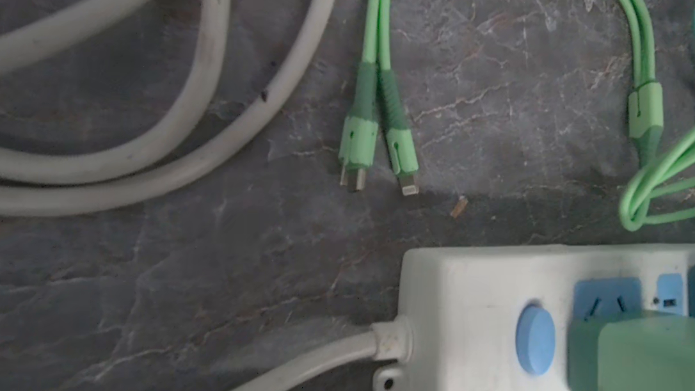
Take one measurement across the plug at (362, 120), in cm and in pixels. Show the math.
Physical span ≈ 3.7 cm
Edge pixels: (349, 189), (374, 64)
Span in the image = sqrt((374 - 349)^2 + (189 - 64)^2) = 127 px
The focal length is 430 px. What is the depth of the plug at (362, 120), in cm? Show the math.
Depth = focal length * physical span / span in the image = 430 * 3.7 / 127 = 12.5 cm
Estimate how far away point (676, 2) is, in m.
0.212
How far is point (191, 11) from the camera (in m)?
0.121
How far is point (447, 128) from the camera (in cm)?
15.6
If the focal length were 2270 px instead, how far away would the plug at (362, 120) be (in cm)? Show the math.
Depth = focal length * physical span / span in the image = 2270 * 3.7 / 127 = 66.1 cm
